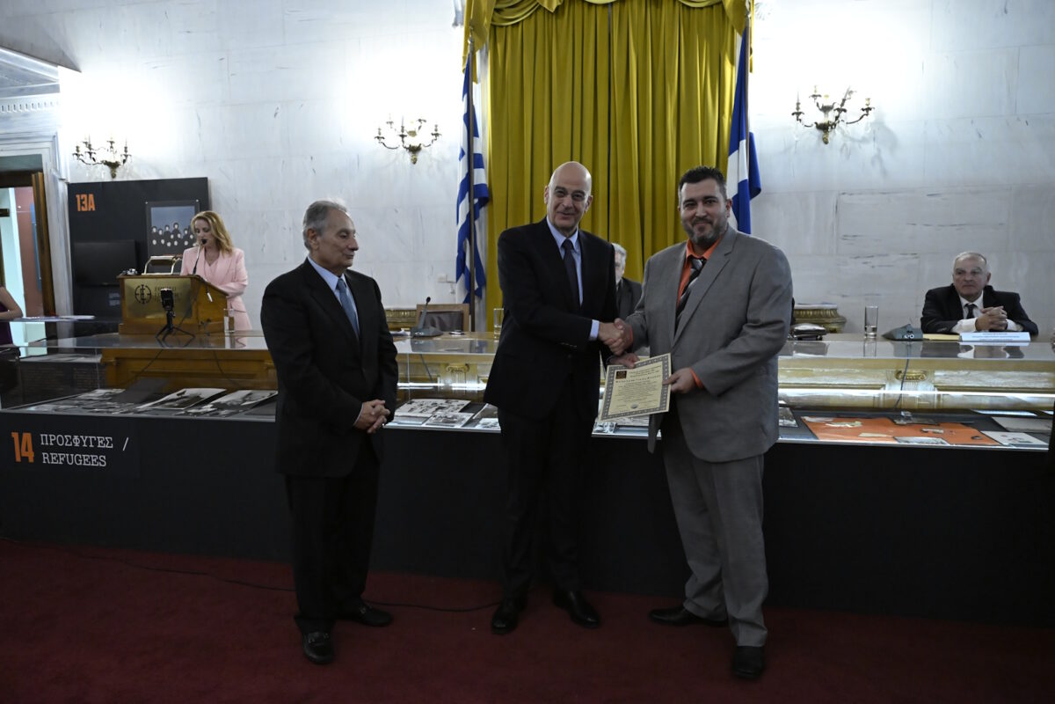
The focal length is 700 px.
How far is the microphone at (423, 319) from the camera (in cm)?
409.0
